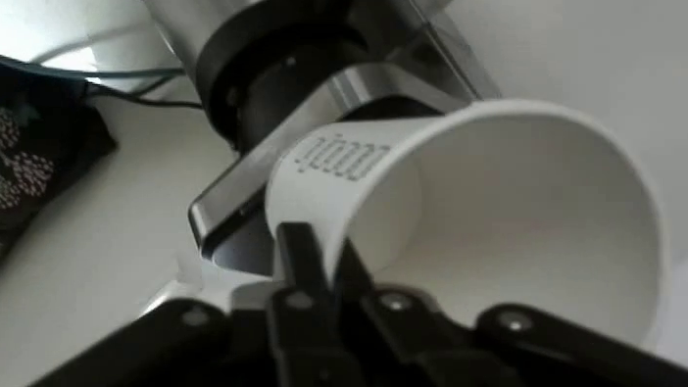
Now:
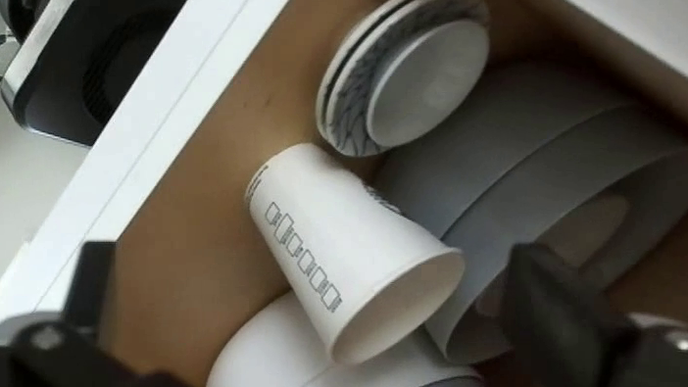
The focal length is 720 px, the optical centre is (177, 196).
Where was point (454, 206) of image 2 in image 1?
out of view
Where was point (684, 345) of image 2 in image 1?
on the gripper
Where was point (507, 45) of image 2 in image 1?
out of view
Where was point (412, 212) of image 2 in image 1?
out of view
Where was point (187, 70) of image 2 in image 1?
out of view
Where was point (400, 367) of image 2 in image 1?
out of view
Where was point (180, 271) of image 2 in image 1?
out of view
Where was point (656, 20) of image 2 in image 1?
out of view
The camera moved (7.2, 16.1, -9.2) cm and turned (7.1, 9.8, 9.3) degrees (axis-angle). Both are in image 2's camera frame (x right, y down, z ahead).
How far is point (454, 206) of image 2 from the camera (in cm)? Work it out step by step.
In image 1: out of view, so can't triangulate
Depth ~ 37.0 cm
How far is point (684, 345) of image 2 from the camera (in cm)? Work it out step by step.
In image 1: it moves with the camera, so can't triangulate
Depth ~ 11.6 cm
